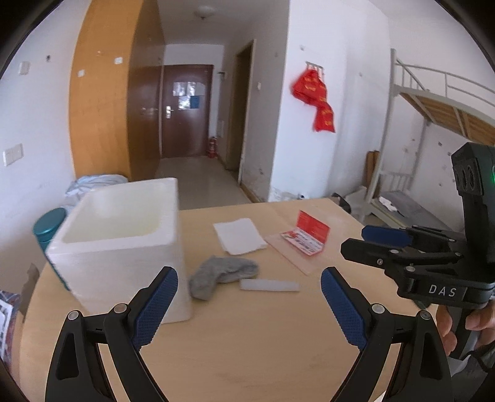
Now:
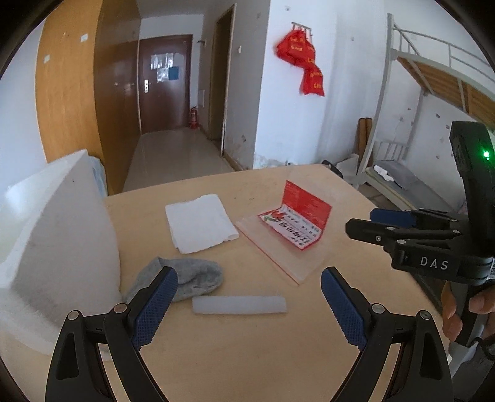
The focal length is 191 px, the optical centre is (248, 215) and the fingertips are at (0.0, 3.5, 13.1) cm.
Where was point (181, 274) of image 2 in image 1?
[232, 267]
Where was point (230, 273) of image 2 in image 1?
[263, 267]
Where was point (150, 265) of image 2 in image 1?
[207, 261]
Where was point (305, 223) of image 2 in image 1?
[312, 240]
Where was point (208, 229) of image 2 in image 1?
[246, 240]
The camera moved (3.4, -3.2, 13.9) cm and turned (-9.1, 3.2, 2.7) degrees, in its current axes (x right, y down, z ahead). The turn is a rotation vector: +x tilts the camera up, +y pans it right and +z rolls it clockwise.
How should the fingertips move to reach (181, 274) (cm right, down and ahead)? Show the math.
In image 1: (232, 267)
Lens distortion: too large to triangulate
Depth by eye ≈ 21.7 cm
Right of the camera ≈ -8.3 cm
Down from the camera ≈ 7.3 cm
Offset = (right, down, depth) - fingertips = (-8.3, 7.3, 21.7) - (0.0, 3.5, 13.1) = (-8.3, 3.8, 8.6) cm
If I closed now, would that point be between the fingertips? no
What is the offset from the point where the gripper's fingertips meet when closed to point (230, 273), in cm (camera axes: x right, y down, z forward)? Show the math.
In image 1: (263, 267)
Lens distortion: small
With the camera's turn undone = (263, 267) rotated by (9.1, -3.2, -2.7) degrees = (254, 235)
Disparity in y = 235 - 273 = -38 px
Pixels from centre = 235 - 215 = 20 px
Depth = (focal length * move down - pixels from centre * move ahead) / disparity = (191 * (-3.2) - 20 * 13.9) / (-38) = (-611.2 - 278) / (-38) = -889.2 / (-38) = 23.4 cm
Right of the camera ≈ -2.3 cm
Down from the camera ≈ 7.4 cm
Offset = (right, down, depth) - fingertips = (-2.3, 7.4, 23.4) - (0.0, 3.5, 13.1) = (-2.3, 3.9, 10.3) cm
If I closed now, would that point be between the fingertips? no
